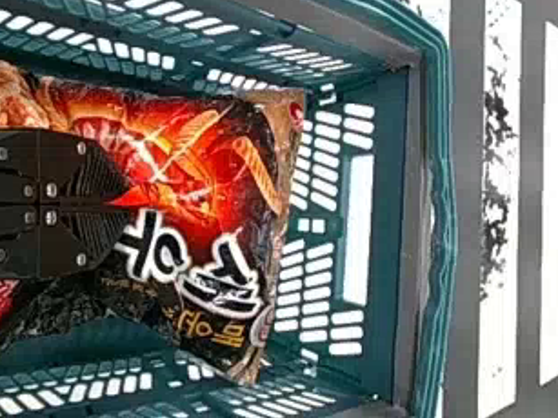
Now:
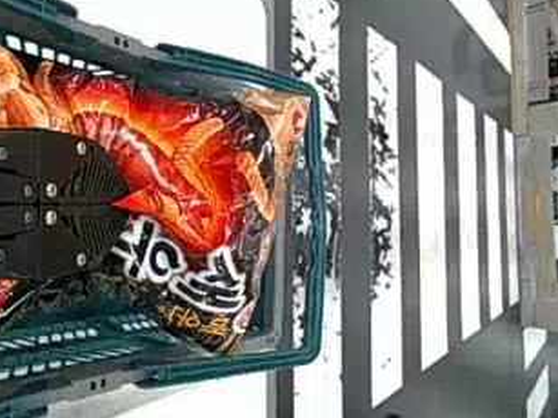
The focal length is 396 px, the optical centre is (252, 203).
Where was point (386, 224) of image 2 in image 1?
[501, 214]
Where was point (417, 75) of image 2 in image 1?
[547, 38]
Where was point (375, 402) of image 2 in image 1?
[482, 415]
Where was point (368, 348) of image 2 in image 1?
[475, 353]
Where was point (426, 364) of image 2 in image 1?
[545, 377]
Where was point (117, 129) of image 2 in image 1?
moved
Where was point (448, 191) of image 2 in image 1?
out of view
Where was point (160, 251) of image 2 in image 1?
moved
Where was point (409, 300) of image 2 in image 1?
[527, 303]
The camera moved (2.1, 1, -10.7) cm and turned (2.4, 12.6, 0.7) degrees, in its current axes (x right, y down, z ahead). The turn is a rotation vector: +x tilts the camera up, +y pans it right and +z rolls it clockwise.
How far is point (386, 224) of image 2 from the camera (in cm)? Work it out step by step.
Same point in image 1: (501, 214)
Lens distortion: small
With the camera's turn undone = (501, 214) rotated by (-2.4, -12.6, -0.7) degrees = (393, 226)
Disparity in x = 393 - 386 = 7 px, too small to triangulate
Depth: about 246.8 cm
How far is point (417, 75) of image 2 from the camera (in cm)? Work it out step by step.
Same point in image 1: (547, 38)
Lens distortion: small
With the camera's turn undone = (547, 38) rotated by (-2.4, -12.6, -0.7) degrees = (424, 73)
Disparity in x = 424 - 417 = 7 px, too small to triangulate
Depth: about 293.1 cm
